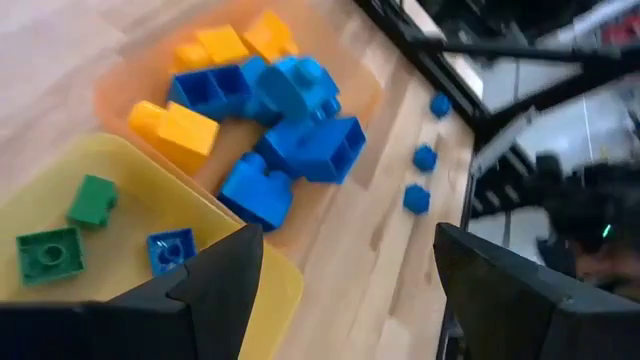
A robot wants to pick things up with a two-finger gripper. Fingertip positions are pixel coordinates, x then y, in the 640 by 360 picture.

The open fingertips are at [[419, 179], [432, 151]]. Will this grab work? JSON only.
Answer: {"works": true}

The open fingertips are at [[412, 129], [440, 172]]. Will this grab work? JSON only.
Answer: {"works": false, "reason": "slips"}

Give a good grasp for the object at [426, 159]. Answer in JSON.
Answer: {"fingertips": [[411, 144], [434, 173]]}

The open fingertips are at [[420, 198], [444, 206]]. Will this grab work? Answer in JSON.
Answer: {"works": false, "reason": "finger_hits_object"}

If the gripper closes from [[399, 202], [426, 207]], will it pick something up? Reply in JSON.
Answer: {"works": true}

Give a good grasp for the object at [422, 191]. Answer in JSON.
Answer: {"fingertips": [[410, 181], [414, 217]]}

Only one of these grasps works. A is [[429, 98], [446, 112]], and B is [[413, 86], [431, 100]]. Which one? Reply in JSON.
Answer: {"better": "A", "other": "misses"}

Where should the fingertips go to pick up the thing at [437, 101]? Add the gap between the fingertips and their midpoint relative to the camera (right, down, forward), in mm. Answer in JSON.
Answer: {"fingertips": [[425, 88], [452, 124]], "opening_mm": 84, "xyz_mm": [212, -138, 586]}

